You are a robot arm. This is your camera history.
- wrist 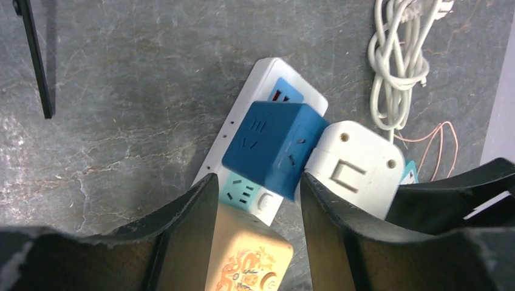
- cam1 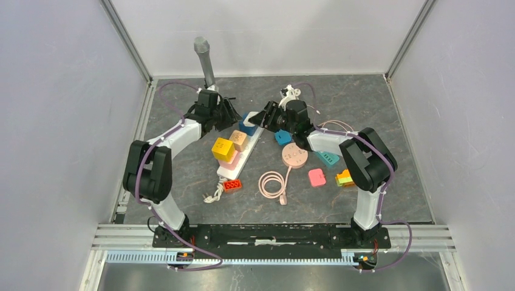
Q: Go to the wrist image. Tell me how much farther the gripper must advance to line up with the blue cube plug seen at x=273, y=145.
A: 26mm.
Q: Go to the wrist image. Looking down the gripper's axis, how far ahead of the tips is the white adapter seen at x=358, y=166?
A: 12mm.
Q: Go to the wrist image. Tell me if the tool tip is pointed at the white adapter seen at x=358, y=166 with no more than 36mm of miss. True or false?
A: False.
